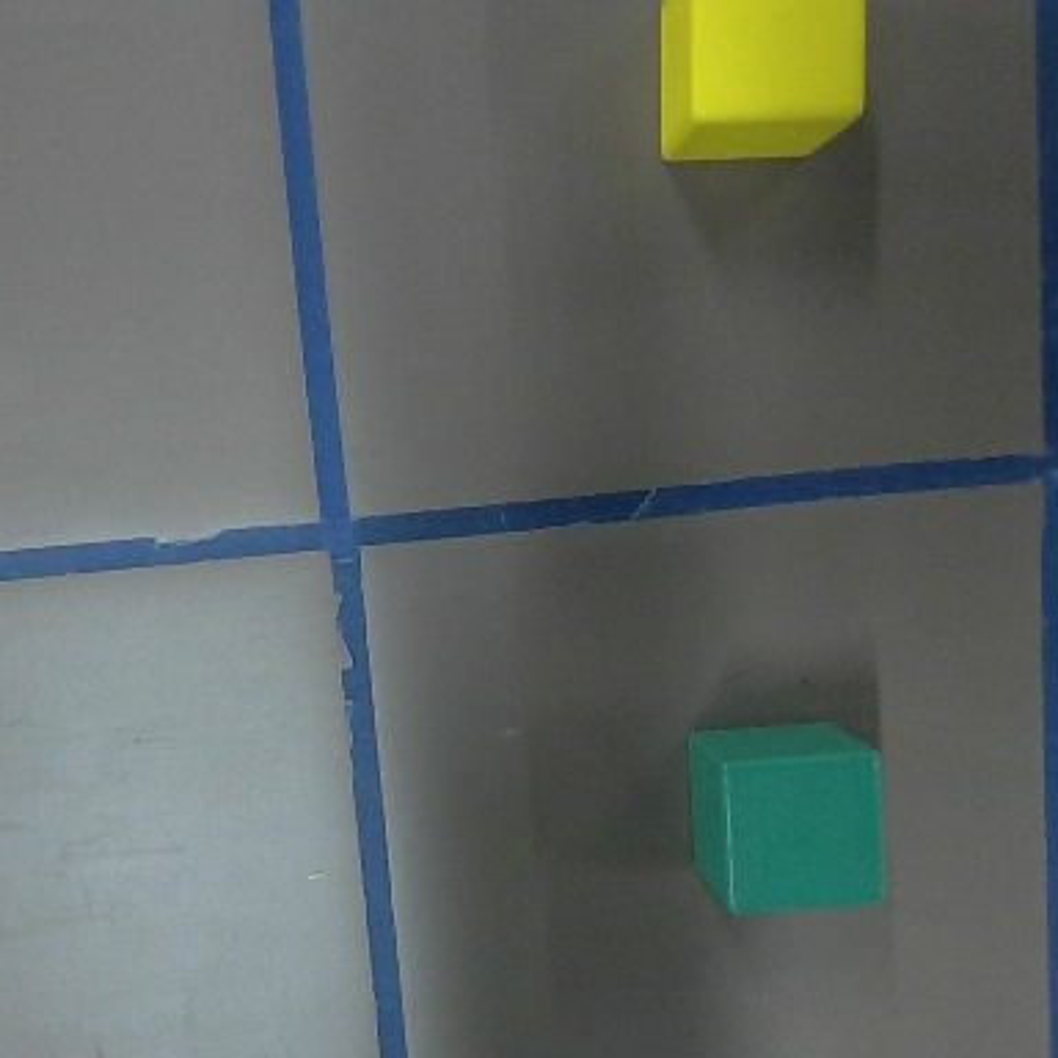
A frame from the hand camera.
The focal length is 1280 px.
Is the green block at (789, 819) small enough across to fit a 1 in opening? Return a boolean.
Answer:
false
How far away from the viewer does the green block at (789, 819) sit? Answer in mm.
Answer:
Roughly 397 mm.
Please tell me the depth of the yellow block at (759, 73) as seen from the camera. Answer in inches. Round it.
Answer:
Around 14 in.
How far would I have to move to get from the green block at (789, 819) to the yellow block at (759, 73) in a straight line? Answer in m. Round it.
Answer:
Somewhere around 0.22 m.
